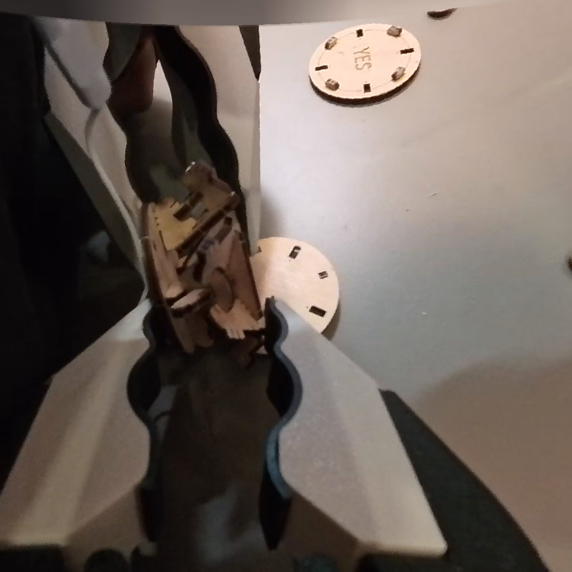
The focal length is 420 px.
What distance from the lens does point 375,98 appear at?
0.225m

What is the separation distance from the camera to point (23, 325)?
0.344 feet

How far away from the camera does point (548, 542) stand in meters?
0.130

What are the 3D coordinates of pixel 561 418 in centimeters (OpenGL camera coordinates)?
(8.6, -4.4, -14.7)

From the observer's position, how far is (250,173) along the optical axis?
161mm

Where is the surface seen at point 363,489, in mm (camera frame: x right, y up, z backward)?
(12, -35, -70)

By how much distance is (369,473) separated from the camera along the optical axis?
73 millimetres

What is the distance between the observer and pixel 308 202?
0.199 metres

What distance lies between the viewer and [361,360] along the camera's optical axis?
0.161 m

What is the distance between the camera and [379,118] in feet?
0.720

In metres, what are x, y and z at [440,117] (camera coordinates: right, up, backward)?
(0.066, 0.074, -0.216)

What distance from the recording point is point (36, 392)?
80 mm

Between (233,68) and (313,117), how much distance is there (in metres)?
0.071
